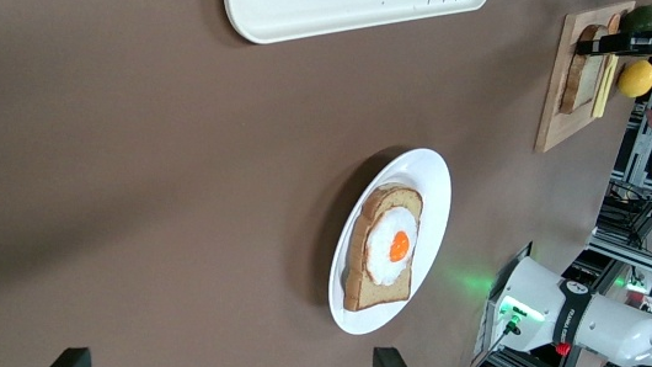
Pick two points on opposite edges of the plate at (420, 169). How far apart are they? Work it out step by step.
True size ~ 21.9 cm
Opposite edges: (345, 330), (434, 151)
Apparent size = sqrt((434 - 345)**2 + (330 - 151)**2) = 200 px
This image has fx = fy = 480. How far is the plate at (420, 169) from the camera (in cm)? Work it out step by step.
Depth = focal length * true size / apparent size = 480 * 21.9 / 200 = 52.6 cm
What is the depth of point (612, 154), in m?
1.337
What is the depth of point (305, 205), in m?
0.452
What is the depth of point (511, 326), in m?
0.949
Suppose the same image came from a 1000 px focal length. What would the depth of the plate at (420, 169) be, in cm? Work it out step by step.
Depth = focal length * true size / apparent size = 1000 * 21.9 / 200 = 109.5 cm
